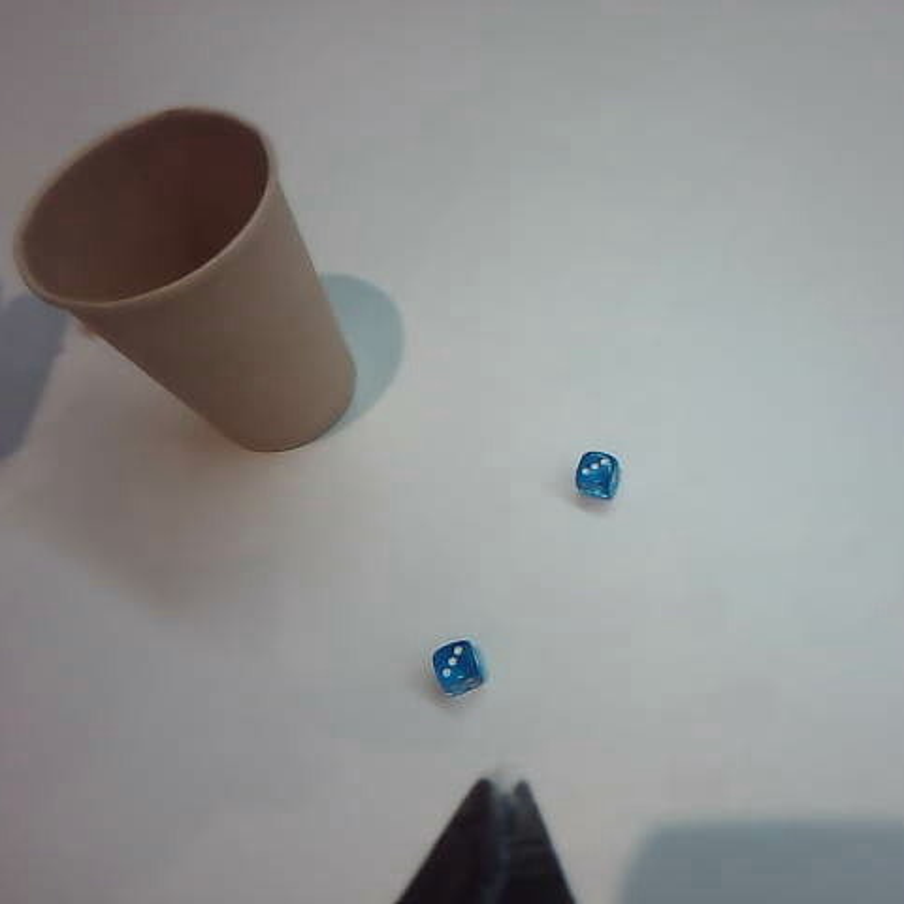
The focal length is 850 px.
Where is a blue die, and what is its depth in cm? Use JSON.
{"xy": [460, 669], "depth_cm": 24.6}
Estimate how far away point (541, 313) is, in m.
0.324
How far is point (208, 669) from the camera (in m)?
0.269
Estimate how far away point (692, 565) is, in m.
0.265
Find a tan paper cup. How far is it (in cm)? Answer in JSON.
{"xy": [162, 236], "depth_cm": 28.1}
